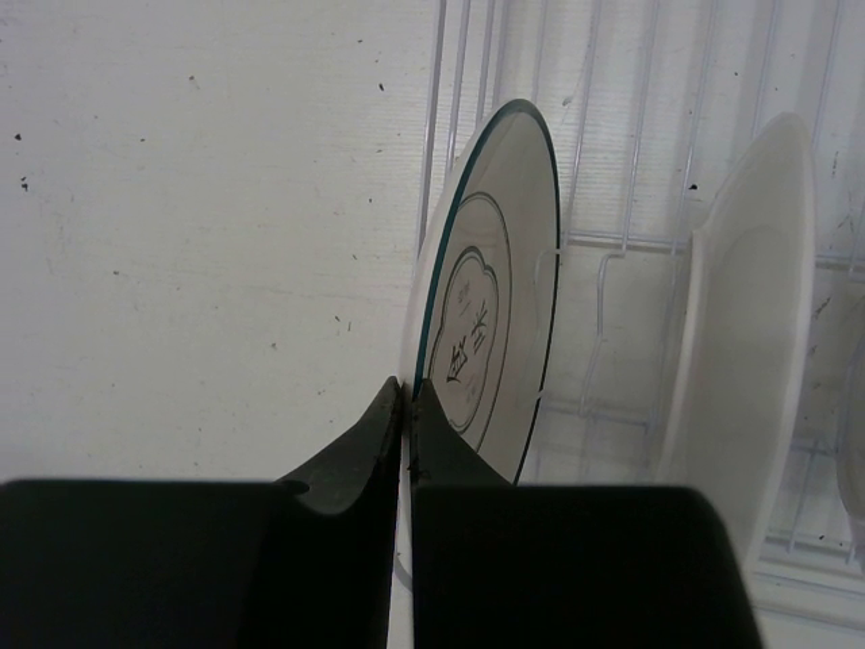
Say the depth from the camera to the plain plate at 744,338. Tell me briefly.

Roughly 15.3 centimetres.

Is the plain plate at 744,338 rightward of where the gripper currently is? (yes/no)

Yes.

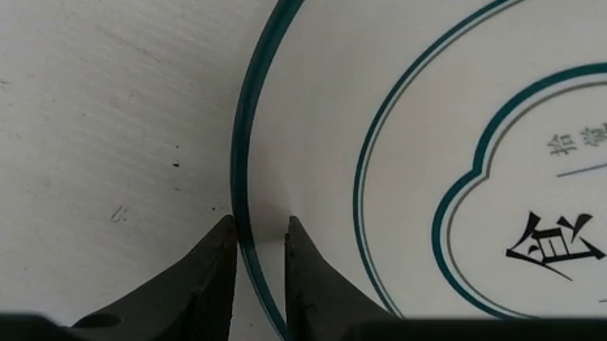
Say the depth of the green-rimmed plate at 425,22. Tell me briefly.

Roughly 12.9 centimetres.

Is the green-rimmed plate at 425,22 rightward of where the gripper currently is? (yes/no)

Yes.

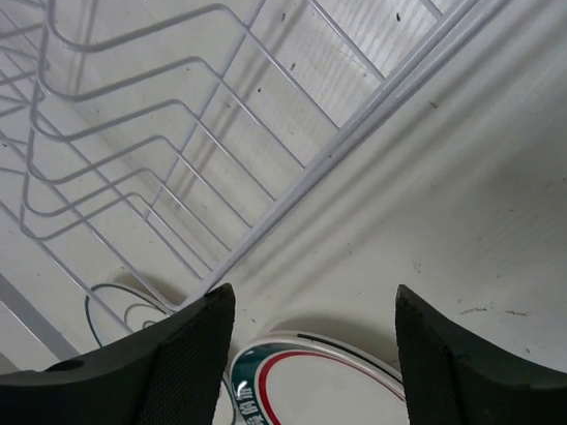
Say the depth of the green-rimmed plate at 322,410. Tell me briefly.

Roughly 33.1 centimetres.

